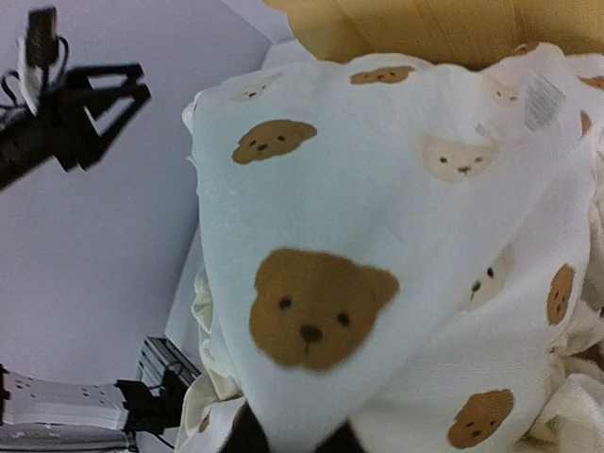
pixel (x=88, y=238) z distance from camera: 512 mm
sensor-to-pixel (x=45, y=165) distance: 423 mm
nearest pick (pixel (x=92, y=297), pixel (x=515, y=28)): Pixel (x=515, y=28)
pixel (x=136, y=275) distance from viewpoint: 602 mm
pixel (x=180, y=46) depth: 544 mm
camera-to-pixel (x=523, y=18) distance: 199 mm
straight-line distance pixel (x=92, y=297) to pixel (x=88, y=238): 122 mm
